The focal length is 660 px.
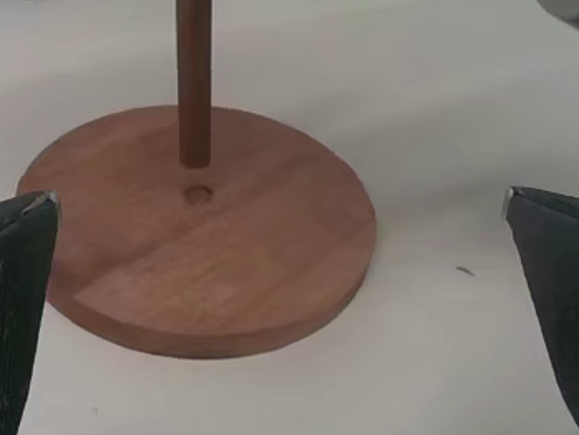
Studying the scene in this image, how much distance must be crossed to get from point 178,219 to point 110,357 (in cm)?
5.8

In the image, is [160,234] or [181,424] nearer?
[181,424]

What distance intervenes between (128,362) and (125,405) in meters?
0.015

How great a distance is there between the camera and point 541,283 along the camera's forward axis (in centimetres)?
9.8

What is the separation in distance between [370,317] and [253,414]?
0.196 ft

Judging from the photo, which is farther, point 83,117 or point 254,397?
point 83,117

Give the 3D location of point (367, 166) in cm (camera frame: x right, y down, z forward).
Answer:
(3.6, -2.4, 31.3)

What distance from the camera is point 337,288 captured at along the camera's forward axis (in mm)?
232

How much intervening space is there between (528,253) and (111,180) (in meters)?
0.188

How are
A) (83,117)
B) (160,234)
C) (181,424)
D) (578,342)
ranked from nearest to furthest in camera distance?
(578,342) < (181,424) < (160,234) < (83,117)

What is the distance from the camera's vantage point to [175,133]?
0.947 ft

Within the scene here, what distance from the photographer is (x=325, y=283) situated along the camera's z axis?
233 mm

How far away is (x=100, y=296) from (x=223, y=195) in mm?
69

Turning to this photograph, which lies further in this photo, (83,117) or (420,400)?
(83,117)

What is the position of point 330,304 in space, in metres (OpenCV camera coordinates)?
(0.014, 0.029, 0.227)

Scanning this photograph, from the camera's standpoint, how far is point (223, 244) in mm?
238

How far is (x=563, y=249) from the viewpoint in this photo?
91 mm

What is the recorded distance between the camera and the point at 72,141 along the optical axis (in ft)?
0.895

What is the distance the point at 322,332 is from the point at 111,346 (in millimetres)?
70

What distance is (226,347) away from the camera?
0.211 m

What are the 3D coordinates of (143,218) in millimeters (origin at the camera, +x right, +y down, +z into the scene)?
(-54, 0, 242)

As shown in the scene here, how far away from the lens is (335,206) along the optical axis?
0.266 m

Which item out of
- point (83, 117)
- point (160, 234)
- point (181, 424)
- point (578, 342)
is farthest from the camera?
point (83, 117)
